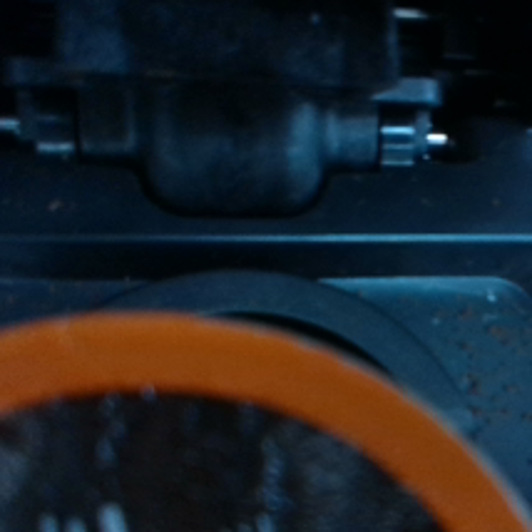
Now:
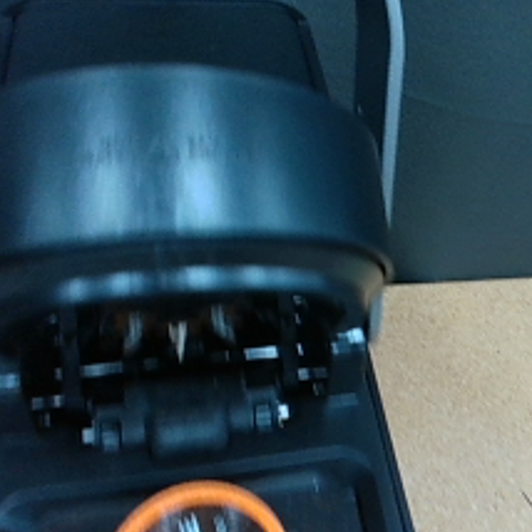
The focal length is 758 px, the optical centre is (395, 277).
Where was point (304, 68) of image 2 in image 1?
out of view
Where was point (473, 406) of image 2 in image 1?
out of view
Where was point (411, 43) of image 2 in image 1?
out of view
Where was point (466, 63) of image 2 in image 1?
out of view
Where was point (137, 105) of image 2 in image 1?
out of view
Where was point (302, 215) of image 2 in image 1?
out of view
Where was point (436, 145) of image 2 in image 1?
out of view
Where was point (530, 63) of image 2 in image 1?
out of view
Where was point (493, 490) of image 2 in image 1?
out of view
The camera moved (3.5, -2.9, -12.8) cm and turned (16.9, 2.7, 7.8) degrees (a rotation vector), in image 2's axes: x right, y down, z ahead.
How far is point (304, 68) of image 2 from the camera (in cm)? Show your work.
Match in image 1: out of view, so can't triangulate
Depth ≈ 30.1 cm
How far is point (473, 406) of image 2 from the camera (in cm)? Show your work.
Match in image 1: out of view, so can't triangulate
Depth ≈ 57.4 cm
